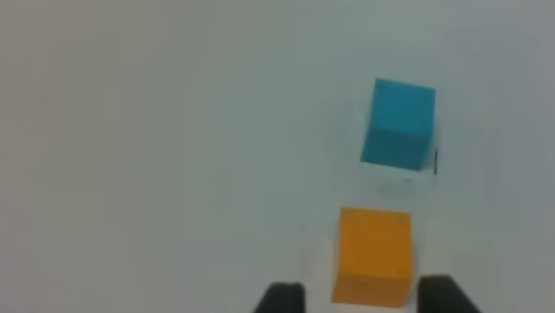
1. If the orange cube seen at (373,256) slid sideways at a constant speed, which way, left or right, would get it out of the photo later?
Options: left | right
left
2. If the gripper's shell got scuffed by the blue cube seen at (399,123), which side, left or right in the camera's view, would the scuff least likely be on?
Options: right | left
left
3. If a horizontal line sweeps up the photo from its bottom edge, which would it touch first, the orange cube seen at (373,256) or the blue cube seen at (399,123)?
Options: the blue cube | the orange cube
the orange cube
